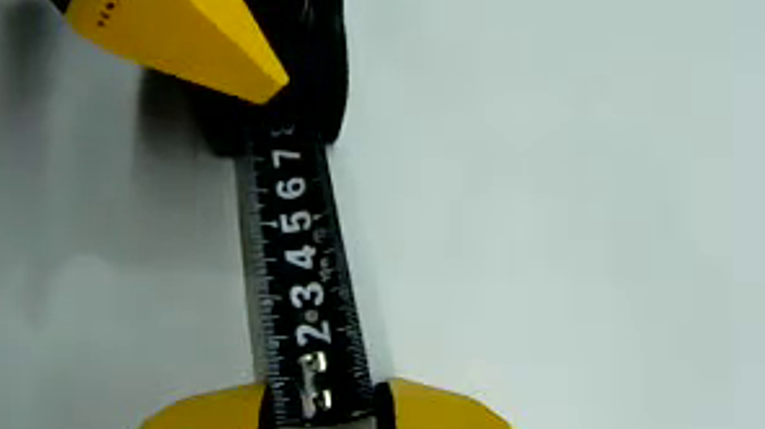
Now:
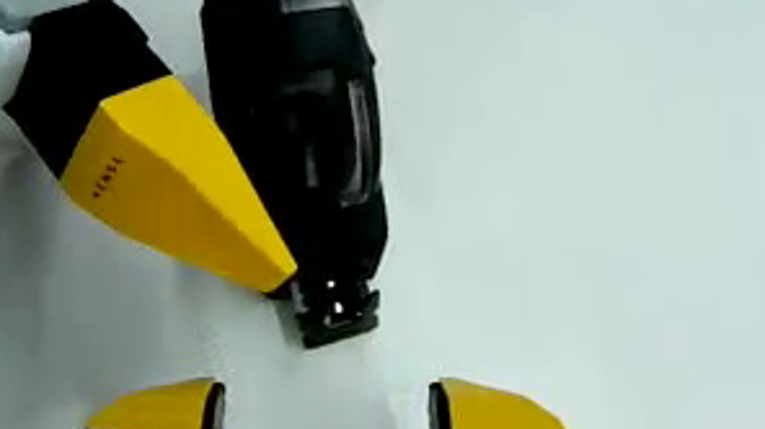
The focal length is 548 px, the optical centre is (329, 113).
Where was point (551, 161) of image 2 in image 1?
[554, 48]
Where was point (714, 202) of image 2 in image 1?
[735, 125]
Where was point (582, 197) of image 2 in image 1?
[584, 92]
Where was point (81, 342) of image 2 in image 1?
[31, 199]
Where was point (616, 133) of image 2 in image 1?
[633, 29]
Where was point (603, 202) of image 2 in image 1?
[607, 102]
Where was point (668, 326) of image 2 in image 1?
[660, 255]
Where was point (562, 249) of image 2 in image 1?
[551, 146]
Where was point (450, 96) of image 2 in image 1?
out of view
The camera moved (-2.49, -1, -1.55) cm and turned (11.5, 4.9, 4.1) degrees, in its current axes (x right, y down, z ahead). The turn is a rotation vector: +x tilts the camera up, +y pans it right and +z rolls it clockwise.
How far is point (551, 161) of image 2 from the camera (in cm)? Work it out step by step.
Same point in image 1: (554, 48)
Lens distortion: too large to triangulate
Depth by eye ≈ 20.6 cm
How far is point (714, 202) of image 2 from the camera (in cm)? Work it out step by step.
Same point in image 1: (735, 125)
Lens distortion: too large to triangulate
Depth by eye ≈ 18.7 cm
